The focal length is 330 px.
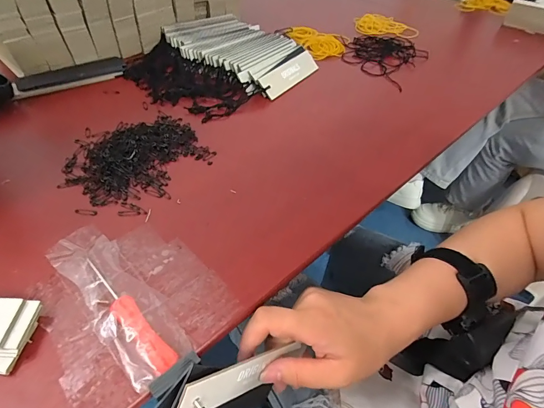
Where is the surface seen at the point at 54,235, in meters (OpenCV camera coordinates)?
(-0.180, 0.026, 0.274)

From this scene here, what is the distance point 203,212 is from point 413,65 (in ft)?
1.52

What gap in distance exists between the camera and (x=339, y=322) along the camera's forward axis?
0.24 meters

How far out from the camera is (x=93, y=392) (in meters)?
0.20

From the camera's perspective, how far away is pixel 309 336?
235 millimetres

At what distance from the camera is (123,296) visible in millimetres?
238

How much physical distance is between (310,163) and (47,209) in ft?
0.84

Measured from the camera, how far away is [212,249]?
27.3 centimetres

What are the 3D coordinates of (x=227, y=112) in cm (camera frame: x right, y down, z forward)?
(-5.6, -11.5, 42.3)

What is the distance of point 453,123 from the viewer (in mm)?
457

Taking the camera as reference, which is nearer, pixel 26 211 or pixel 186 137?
pixel 26 211

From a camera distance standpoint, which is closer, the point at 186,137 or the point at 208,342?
the point at 208,342

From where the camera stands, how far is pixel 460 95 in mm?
526

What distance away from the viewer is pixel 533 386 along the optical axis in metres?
0.21

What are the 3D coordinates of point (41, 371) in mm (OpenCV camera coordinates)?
(-143, 104, 205)

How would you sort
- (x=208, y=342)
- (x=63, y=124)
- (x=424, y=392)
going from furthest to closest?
1. (x=63, y=124)
2. (x=424, y=392)
3. (x=208, y=342)

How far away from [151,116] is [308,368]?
327 mm

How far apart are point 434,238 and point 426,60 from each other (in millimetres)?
975

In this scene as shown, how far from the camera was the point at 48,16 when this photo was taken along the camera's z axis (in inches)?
16.60

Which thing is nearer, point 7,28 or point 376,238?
point 7,28

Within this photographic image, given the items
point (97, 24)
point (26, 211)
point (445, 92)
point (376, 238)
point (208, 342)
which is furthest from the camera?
point (376, 238)

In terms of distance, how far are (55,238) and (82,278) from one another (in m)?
0.05

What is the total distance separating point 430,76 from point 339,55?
15.3 cm
